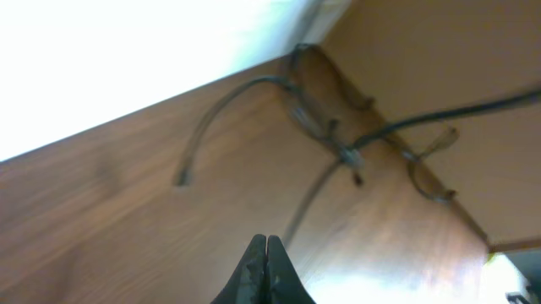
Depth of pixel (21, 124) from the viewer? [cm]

approximately 33 cm

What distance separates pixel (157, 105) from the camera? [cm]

approximately 51 cm

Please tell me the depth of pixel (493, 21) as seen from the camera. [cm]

approximately 61 cm

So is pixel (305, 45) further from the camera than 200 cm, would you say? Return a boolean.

false

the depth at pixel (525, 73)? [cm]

approximately 62 cm

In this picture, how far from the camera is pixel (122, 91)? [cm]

approximately 41 cm

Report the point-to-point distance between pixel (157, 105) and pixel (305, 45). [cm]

approximately 51 cm

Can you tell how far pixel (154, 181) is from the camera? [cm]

approximately 44 cm

